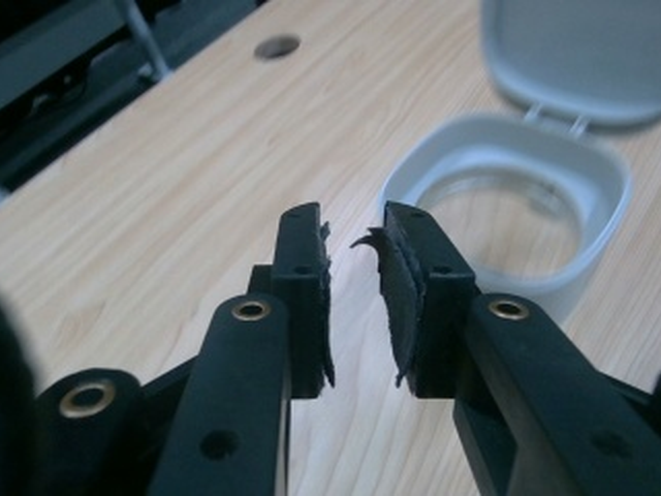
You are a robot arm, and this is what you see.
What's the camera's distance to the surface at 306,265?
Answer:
It's 8.6 centimetres away.
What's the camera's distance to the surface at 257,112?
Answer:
It's 40.2 centimetres away.
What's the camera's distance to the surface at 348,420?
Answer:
It's 22.3 centimetres away.
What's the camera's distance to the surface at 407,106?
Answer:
It's 36.6 centimetres away.
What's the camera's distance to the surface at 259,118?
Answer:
It's 39.6 centimetres away.
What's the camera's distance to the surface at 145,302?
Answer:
It's 29.4 centimetres away.
